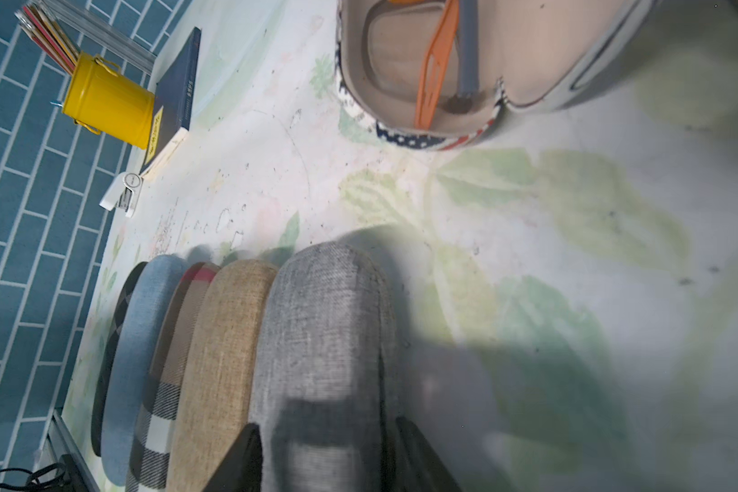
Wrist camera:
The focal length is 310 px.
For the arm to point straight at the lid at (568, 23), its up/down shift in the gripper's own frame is 4.1 inches up.
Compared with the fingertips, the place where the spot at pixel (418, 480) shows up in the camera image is lower.
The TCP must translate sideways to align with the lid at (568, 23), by 2.6 inches right.
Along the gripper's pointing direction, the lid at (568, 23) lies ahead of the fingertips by 1.5 inches.
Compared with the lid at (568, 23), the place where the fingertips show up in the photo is lower.
